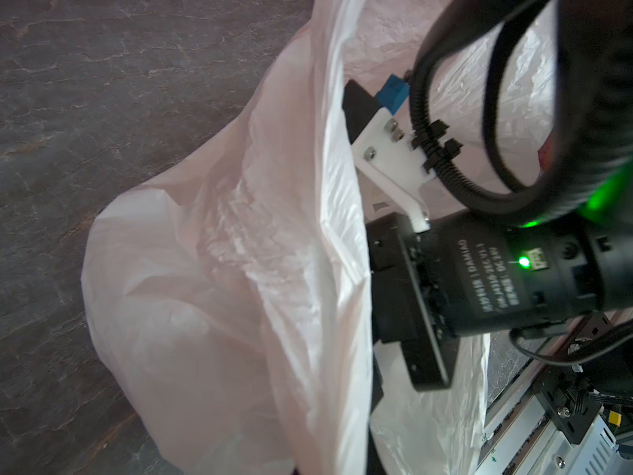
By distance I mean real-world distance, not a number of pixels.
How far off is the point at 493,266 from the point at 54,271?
13.36 inches

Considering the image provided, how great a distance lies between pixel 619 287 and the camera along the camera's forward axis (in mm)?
80

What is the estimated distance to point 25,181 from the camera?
0.925 ft

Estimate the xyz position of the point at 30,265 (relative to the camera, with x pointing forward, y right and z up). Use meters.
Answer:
(0.255, -0.248, -0.023)

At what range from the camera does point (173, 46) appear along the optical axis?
0.399m

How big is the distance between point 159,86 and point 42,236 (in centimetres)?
21.4

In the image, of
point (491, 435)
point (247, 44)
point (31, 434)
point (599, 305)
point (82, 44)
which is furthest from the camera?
point (247, 44)

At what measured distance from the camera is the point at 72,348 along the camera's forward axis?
0.780 feet

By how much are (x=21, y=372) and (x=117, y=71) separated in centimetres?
32.4

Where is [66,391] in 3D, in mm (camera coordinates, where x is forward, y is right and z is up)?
(226, -194, -112)

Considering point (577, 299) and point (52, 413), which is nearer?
point (577, 299)

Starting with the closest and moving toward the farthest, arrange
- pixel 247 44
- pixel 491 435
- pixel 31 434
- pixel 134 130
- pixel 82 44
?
pixel 31 434 < pixel 491 435 < pixel 134 130 < pixel 82 44 < pixel 247 44

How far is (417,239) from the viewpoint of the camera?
0.114 metres

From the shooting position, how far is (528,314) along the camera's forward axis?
94 millimetres

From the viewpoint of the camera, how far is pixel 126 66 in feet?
1.198

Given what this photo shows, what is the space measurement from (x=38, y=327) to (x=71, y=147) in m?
0.176

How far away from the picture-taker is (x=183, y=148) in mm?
336

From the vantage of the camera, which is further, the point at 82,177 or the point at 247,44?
the point at 247,44

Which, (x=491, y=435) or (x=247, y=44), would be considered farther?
(x=247, y=44)

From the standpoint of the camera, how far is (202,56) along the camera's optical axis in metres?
0.405

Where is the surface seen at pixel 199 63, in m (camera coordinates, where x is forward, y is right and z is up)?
(0.397, -0.166, 0.234)

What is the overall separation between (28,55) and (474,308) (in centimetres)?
51.3

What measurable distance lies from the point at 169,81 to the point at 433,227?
0.402 meters
